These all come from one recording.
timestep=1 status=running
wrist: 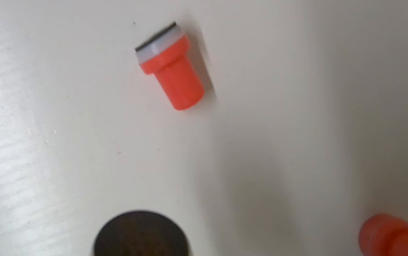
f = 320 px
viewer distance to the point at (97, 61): 154 mm
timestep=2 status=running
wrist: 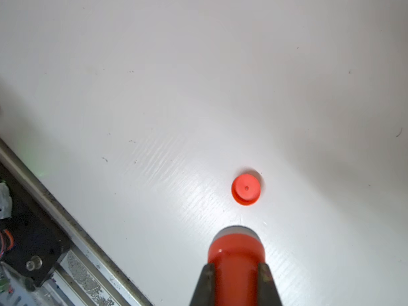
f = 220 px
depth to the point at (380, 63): 169 mm
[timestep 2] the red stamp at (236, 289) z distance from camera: 77 mm
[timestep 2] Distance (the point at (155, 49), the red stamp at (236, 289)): 217 mm
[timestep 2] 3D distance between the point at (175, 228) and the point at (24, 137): 200 mm
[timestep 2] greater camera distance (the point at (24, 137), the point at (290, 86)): the point at (24, 137)
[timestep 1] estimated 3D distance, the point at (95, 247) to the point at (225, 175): 97 mm
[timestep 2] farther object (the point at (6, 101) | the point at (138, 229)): the point at (6, 101)
